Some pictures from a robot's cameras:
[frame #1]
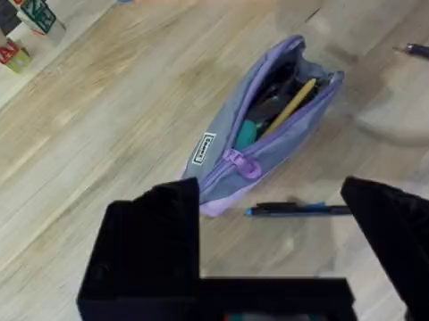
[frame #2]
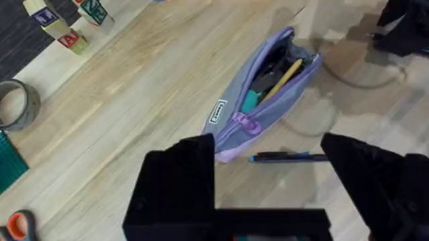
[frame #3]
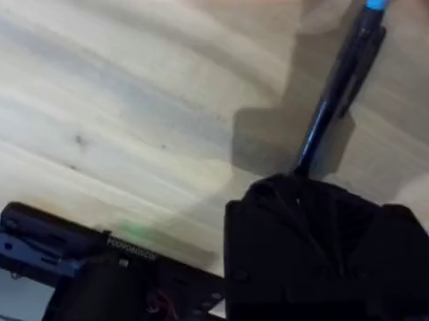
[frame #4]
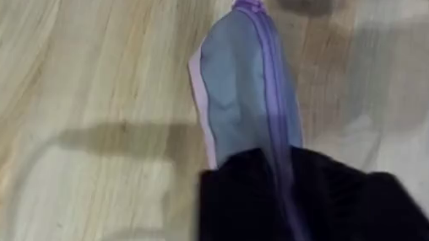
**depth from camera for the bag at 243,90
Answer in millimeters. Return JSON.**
{"estimate_mm": 197}

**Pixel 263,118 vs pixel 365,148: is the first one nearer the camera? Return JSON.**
{"estimate": true}

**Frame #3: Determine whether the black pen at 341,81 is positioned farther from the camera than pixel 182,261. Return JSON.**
{"estimate": false}

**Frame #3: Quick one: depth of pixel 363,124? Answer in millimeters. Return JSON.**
{"estimate_mm": 181}

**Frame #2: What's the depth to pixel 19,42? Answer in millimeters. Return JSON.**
{"estimate_mm": 1560}

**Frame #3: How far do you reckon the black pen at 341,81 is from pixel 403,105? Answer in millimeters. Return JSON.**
{"estimate_mm": 35}

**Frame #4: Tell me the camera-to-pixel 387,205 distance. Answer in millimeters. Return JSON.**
{"estimate_mm": 133}

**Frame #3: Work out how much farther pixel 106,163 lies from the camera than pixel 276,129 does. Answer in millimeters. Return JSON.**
{"estimate_mm": 30}

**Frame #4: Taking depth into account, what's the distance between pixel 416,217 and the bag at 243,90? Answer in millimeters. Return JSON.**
{"estimate_mm": 112}

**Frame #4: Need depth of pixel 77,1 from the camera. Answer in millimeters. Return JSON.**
{"estimate_mm": 281}

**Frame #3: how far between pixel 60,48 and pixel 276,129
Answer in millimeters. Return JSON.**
{"estimate_mm": 124}

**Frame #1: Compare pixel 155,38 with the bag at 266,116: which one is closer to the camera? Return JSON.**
{"estimate": "bag at 266,116"}

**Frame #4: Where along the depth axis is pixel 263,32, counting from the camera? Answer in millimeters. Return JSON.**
{"estimate_mm": 190}

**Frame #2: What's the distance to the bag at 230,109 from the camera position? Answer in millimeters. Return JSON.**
{"estimate_mm": 335}

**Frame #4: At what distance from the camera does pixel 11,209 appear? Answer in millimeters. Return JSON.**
{"estimate_mm": 250}

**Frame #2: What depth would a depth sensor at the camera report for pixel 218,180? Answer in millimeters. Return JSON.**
{"estimate_mm": 402}

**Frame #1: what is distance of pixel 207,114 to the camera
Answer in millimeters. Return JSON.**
{"estimate_mm": 437}

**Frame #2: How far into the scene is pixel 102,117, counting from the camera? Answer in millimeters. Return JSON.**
{"estimate_mm": 446}

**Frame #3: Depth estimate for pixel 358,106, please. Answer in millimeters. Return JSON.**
{"estimate_mm": 175}

